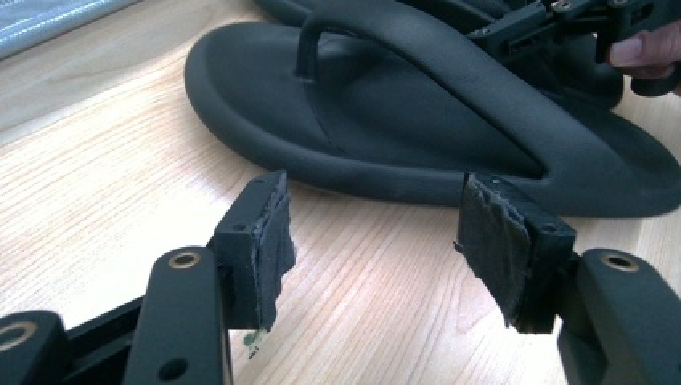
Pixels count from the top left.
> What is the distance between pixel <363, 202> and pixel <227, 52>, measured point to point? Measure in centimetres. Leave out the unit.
10.5
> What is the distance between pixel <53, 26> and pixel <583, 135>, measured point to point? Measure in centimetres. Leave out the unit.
25.7
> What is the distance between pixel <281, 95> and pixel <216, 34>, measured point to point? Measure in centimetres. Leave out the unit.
4.7
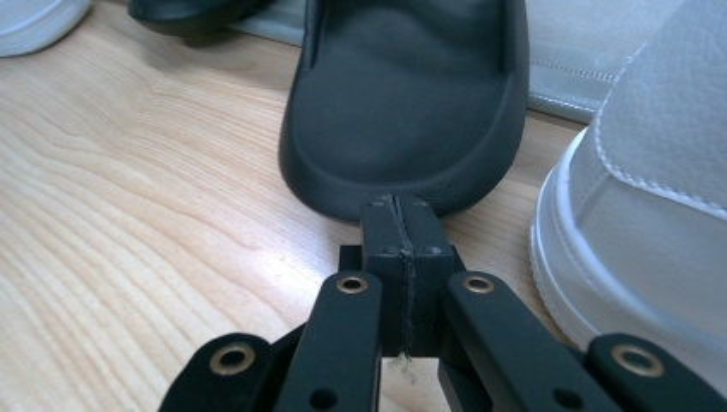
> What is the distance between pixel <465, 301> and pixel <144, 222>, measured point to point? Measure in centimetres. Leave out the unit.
17.0
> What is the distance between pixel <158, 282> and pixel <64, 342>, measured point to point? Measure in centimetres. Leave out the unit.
4.3
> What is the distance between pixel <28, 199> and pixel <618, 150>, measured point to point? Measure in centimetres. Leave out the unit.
27.1
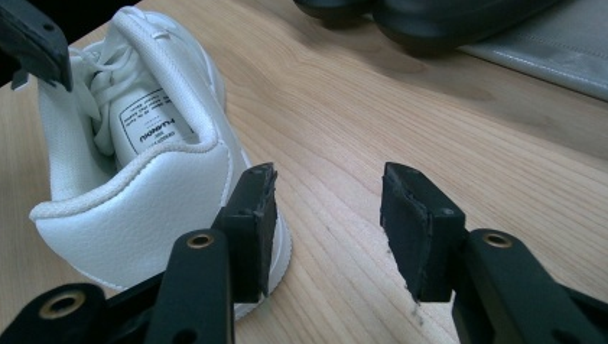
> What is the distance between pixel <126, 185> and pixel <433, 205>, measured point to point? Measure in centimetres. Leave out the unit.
8.5
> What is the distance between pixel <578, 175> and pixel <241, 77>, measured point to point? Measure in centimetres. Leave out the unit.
24.0
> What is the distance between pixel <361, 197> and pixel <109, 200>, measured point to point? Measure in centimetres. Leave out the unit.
12.4
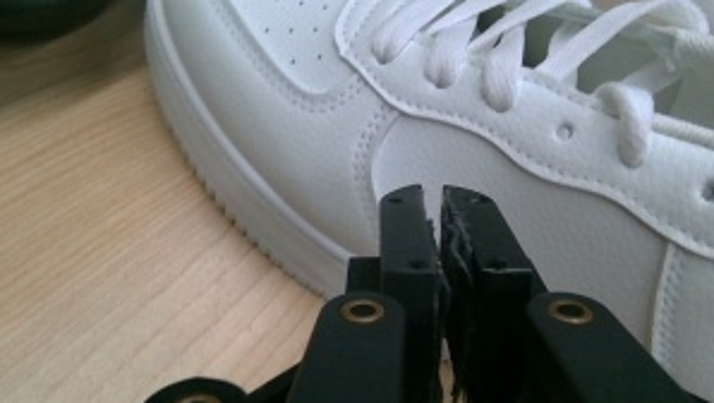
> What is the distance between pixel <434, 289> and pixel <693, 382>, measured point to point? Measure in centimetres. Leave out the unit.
7.8
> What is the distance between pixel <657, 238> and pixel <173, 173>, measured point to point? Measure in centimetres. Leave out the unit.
14.6
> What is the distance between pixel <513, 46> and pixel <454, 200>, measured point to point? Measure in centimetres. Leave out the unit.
5.2
